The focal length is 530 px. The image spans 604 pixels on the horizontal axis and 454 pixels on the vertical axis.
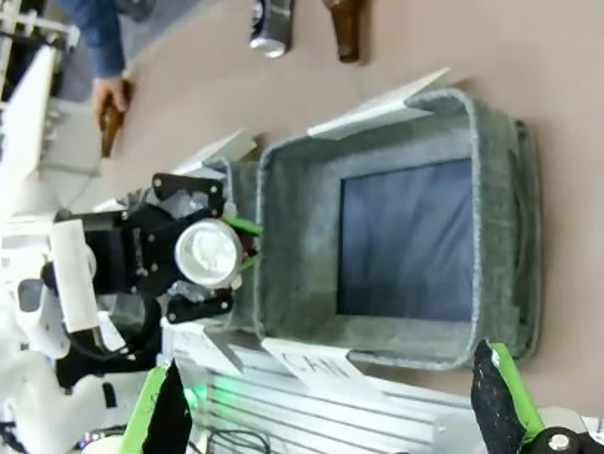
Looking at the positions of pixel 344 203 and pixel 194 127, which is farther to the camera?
pixel 194 127

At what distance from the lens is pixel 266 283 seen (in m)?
0.597

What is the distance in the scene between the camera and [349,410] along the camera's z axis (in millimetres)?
798

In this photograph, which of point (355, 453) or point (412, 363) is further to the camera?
point (355, 453)

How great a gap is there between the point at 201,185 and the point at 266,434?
65.2 cm

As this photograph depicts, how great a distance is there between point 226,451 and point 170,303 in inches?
26.92

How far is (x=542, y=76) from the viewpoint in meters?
0.454

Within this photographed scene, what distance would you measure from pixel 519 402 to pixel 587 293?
354 mm

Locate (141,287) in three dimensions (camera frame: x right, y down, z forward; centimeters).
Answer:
(-13.6, 5.1, 43.9)

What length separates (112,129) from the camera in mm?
1221

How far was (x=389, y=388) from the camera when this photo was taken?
0.557 metres

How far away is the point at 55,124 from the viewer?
215.5 centimetres

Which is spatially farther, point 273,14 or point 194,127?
point 194,127

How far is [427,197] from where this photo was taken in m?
0.542

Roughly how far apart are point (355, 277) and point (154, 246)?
255 millimetres

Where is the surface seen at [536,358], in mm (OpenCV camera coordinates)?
(208, 115, 437)

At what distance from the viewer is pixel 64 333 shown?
41.9 centimetres

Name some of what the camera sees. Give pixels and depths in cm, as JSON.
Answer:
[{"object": "dark can", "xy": [269, 17], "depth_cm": 72.9}]
